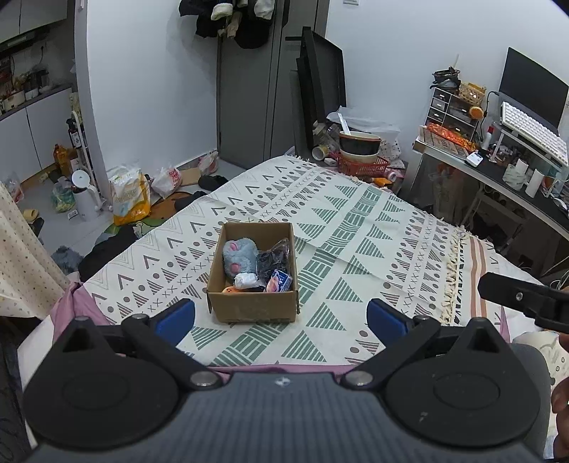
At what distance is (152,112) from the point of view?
1288 mm

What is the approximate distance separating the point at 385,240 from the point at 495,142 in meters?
0.75

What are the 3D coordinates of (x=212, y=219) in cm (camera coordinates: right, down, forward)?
(-18.7, -5.1, 70.5)

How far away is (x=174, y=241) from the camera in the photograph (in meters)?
0.63

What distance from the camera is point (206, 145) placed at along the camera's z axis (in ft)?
5.91

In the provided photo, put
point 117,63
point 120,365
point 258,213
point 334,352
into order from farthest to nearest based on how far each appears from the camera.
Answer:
point 117,63, point 258,213, point 334,352, point 120,365

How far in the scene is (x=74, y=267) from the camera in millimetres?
1020

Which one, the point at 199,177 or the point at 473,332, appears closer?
the point at 473,332

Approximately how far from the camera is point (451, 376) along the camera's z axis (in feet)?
0.17

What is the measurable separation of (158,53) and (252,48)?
22.05 inches

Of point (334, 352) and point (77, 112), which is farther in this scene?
point (77, 112)

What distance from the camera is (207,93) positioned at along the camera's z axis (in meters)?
1.57

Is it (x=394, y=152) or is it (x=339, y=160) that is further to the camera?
(x=394, y=152)

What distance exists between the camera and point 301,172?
915 millimetres

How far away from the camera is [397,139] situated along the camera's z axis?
114.9 cm

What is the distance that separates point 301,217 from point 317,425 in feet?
2.31

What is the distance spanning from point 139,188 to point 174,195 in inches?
10.98

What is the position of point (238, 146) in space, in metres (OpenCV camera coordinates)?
(-0.311, -0.654, 1.805)

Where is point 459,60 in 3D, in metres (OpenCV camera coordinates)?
(0.758, -0.752, 0.742)

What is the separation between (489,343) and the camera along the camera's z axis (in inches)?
2.63

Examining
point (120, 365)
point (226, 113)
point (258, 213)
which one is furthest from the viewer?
point (226, 113)

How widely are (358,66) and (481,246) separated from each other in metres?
0.98

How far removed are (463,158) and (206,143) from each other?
64.65 inches
